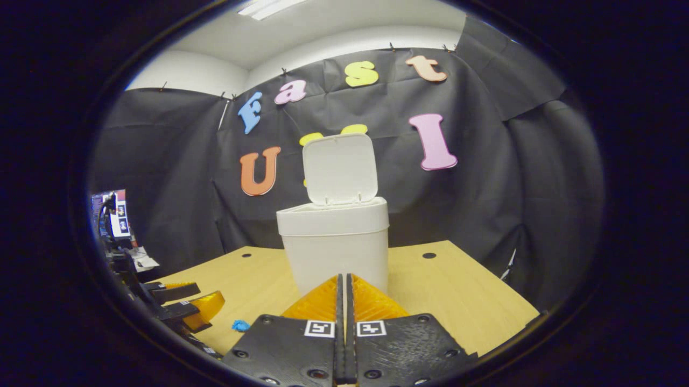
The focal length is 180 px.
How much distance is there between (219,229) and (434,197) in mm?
1337

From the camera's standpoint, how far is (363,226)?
257 millimetres

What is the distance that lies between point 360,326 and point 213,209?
129.2cm

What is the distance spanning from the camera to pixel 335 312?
0.277ft

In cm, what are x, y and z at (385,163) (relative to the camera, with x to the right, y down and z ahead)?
(18.0, -18.6, 75.6)

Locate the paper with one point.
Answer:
[240,324]

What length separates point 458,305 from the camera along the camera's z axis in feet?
0.856

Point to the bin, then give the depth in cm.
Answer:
[336, 253], 26.7 cm

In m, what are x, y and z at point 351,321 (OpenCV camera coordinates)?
(0.003, 0.079, 0.073)

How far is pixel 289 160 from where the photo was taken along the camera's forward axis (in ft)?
2.838

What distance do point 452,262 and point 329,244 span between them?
0.481 metres

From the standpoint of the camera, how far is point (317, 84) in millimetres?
818

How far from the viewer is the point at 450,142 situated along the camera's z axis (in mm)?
643

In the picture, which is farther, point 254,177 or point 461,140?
point 254,177

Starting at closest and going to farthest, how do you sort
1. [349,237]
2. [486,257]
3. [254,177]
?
1. [349,237]
2. [486,257]
3. [254,177]

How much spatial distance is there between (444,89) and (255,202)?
4.180 feet

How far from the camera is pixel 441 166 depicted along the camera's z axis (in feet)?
2.191

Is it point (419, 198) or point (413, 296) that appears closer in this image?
point (413, 296)

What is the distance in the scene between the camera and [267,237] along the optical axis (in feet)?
2.980
